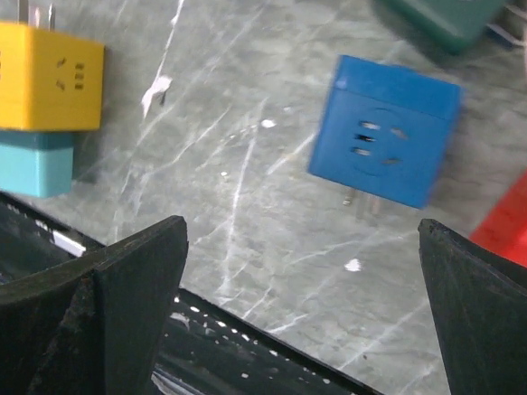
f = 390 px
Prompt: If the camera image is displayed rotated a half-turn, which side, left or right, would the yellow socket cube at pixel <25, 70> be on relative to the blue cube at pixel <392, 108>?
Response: Right

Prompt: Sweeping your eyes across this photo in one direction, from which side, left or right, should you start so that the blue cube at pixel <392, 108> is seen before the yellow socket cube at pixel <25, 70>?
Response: Right

